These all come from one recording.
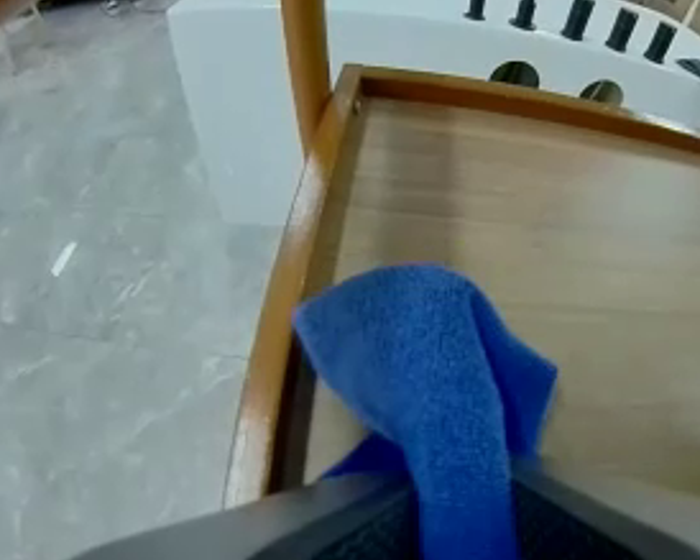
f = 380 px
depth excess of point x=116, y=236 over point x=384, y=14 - 18.3 inches
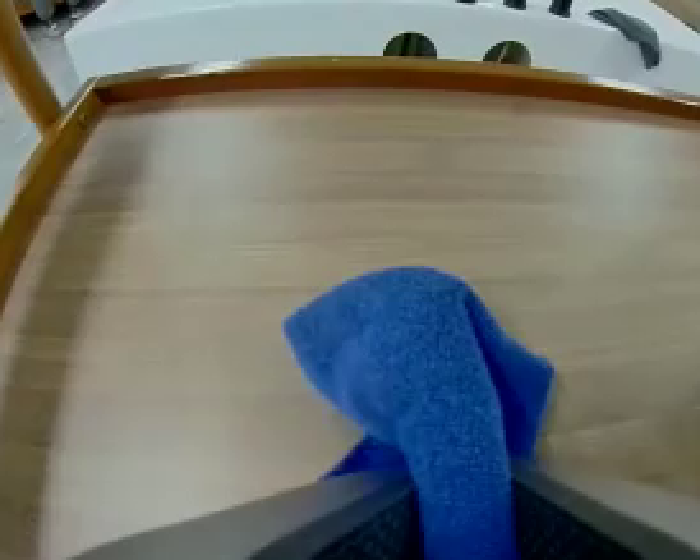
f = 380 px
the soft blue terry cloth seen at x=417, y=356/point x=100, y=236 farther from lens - point x=100, y=236
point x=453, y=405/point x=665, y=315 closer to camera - point x=453, y=405
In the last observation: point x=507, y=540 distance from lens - 2.9 inches
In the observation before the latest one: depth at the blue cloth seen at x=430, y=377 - 3.6 inches
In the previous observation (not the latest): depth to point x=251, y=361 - 4.7 inches
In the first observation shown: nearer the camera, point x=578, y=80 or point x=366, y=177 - point x=366, y=177
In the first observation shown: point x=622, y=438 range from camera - 4.3 inches
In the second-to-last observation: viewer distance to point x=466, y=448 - 3.2 inches
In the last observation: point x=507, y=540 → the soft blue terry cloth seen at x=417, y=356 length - 1.9 inches
